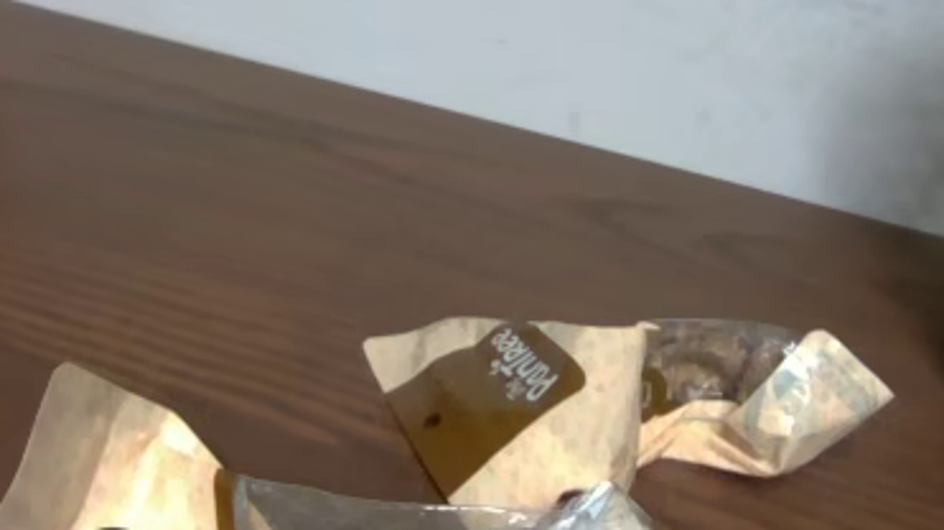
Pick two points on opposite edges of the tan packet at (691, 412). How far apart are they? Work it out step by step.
True size ≈ 18.9 cm
Endpoints: (395, 412), (871, 412)
Size in pixels = 871 − 395 = 476 px
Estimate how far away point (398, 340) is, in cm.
37.9
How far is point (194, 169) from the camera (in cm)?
47.5
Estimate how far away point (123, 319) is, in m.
0.357
